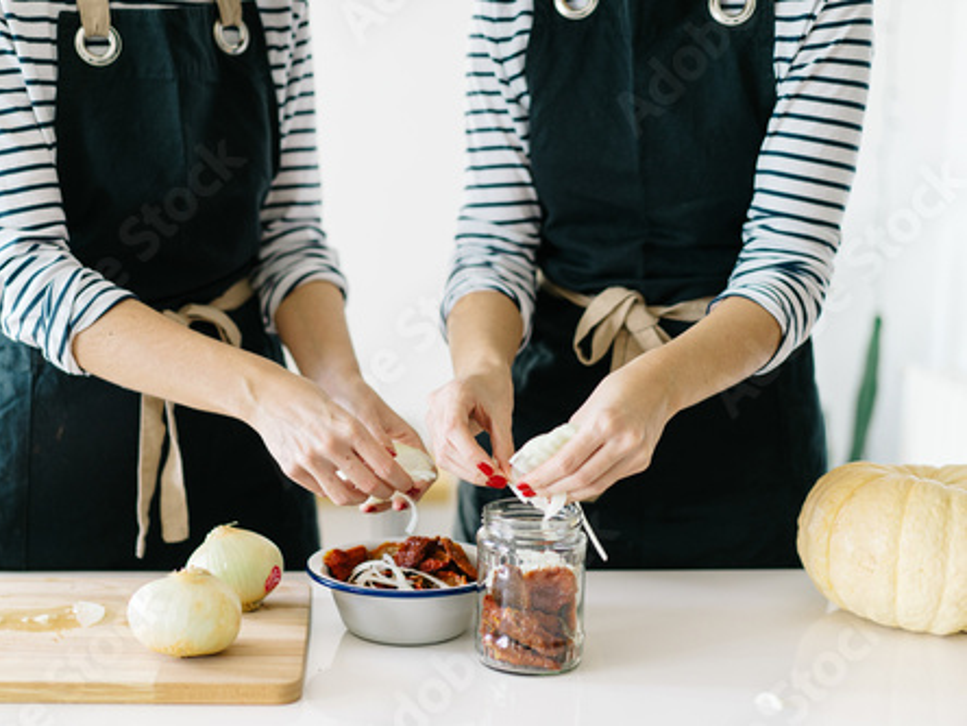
[request] is the glass jar thinner than 0.15 meters across
Write 1 for yes and 0 for no.
[reply] 1
